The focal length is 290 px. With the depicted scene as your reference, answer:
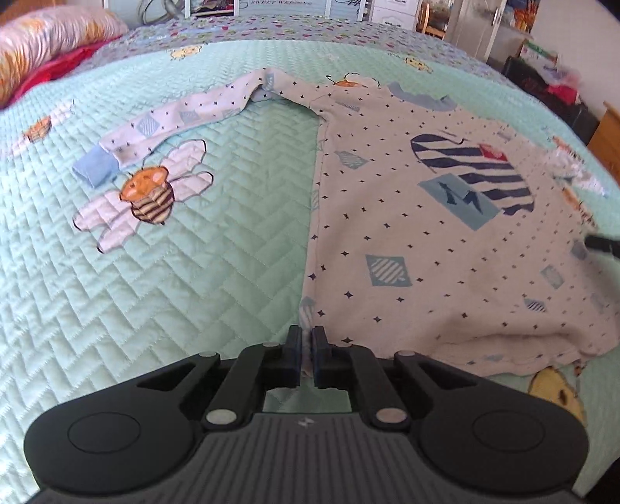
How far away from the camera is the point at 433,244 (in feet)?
0.684

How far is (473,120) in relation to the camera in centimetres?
37.3

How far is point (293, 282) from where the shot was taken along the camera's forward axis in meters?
0.185

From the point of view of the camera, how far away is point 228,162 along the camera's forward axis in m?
0.253

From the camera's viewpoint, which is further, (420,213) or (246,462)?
(420,213)

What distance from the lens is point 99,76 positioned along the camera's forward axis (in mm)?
443

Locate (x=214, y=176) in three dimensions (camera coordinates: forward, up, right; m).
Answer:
(0.239, 0.077, -0.081)

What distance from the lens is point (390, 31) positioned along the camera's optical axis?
3.087 feet

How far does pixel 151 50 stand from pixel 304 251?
2.754 feet

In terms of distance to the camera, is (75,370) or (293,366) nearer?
(293,366)

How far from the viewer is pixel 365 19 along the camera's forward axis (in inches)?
64.44

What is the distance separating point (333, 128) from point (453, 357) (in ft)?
0.822

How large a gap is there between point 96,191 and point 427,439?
1.017ft

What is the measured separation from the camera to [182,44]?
0.589m

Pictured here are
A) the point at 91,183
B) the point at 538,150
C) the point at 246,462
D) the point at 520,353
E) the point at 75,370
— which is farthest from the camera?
the point at 538,150

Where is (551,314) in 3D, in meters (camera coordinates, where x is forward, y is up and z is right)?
(0.163, -0.040, 0.193)

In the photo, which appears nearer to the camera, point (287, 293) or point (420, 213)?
point (287, 293)

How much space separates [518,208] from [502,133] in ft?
0.743

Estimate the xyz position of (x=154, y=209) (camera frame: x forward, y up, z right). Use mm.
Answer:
(213, 45, -125)

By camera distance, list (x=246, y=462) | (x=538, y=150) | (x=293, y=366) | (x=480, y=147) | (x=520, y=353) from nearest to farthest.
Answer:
(x=246, y=462) → (x=293, y=366) → (x=520, y=353) → (x=480, y=147) → (x=538, y=150)

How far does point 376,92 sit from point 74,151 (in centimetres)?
43.3

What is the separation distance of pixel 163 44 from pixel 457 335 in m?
0.990

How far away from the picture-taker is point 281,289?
0.182 metres
